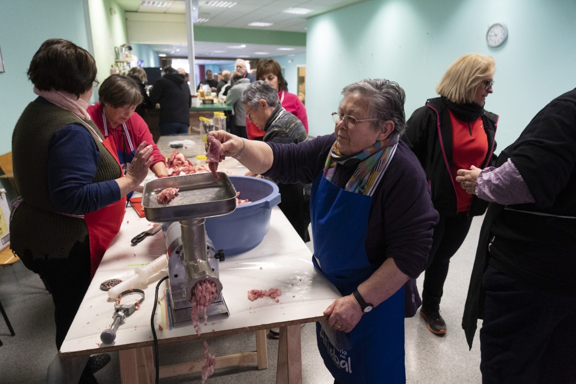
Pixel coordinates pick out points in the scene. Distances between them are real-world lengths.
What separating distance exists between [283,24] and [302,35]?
207cm

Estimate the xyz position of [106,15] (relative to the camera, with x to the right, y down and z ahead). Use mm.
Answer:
(-3099, -3015, 6172)

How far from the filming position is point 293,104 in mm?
3570

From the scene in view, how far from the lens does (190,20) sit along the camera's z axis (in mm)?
6129

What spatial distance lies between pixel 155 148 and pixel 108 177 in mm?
945

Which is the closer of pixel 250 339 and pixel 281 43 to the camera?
pixel 250 339

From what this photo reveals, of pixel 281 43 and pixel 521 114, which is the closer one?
pixel 521 114

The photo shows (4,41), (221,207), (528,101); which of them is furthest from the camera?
(528,101)

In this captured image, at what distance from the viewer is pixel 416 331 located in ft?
7.53

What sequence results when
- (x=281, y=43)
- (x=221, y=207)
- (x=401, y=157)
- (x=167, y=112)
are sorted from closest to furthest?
(x=221, y=207)
(x=401, y=157)
(x=167, y=112)
(x=281, y=43)

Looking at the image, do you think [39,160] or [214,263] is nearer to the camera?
[214,263]

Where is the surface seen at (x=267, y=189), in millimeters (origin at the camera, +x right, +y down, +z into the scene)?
(-97, -10, 1722)

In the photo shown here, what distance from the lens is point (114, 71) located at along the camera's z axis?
6102 mm

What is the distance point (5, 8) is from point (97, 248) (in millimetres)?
2419

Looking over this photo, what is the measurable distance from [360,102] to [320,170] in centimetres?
33

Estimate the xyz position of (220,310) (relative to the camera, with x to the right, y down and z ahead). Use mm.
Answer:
(-200, 352, 1077)

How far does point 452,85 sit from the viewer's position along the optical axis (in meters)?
1.99

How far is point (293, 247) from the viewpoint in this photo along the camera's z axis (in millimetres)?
1535

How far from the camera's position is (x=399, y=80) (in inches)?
253

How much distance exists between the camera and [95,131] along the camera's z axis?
4.76 ft

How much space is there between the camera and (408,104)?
6.30m

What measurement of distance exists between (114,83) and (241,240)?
1130 millimetres

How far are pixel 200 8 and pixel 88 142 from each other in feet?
28.0
